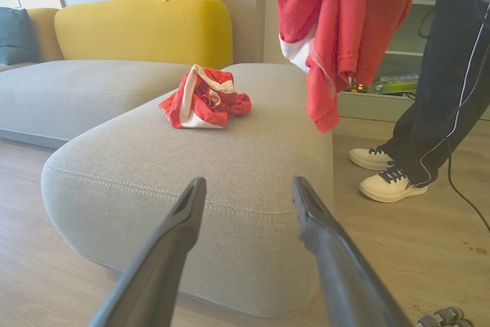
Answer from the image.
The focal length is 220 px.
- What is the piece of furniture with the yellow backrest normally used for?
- It is normally used for sitting or lounging on.
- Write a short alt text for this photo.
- A gripper reaches toward a grey upholstered seat with crumpled red and white fabric on it, while a person stands nearby.
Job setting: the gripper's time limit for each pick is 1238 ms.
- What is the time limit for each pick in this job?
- The time limit for each pick is 1238 ms.
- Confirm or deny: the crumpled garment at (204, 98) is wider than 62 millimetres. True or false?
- true
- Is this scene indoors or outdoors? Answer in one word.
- Indoors
